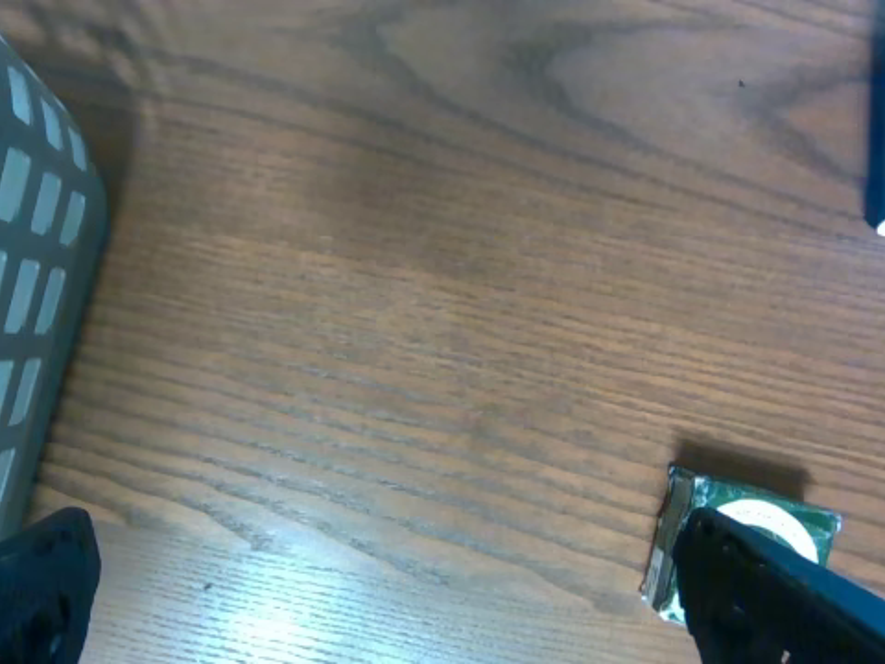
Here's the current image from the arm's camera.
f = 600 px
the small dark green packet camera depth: 247 millimeters
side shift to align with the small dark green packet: 175 millimeters to the right
